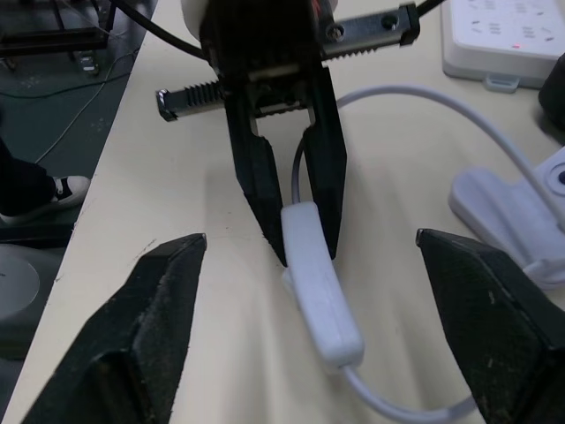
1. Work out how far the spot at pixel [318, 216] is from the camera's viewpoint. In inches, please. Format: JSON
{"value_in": 5.0}
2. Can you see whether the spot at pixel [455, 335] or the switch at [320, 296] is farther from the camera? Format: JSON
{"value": "switch at [320, 296]"}
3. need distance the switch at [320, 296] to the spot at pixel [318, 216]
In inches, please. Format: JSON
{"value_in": 1.3}
